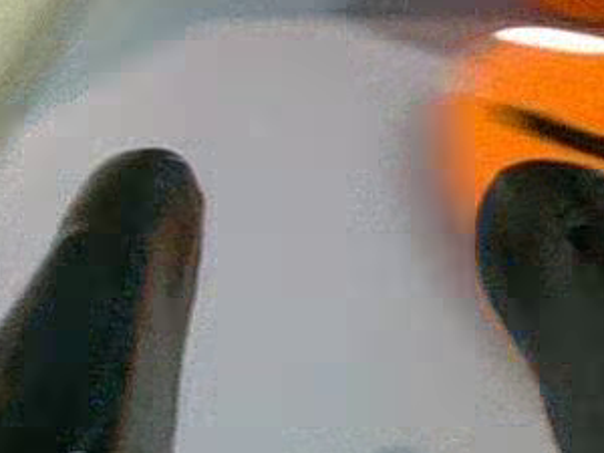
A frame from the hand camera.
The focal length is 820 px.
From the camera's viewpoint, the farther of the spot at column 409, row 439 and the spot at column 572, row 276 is the spot at column 409, row 439.
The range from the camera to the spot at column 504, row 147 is 11 inches.
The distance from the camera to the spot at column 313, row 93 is 13 inches.
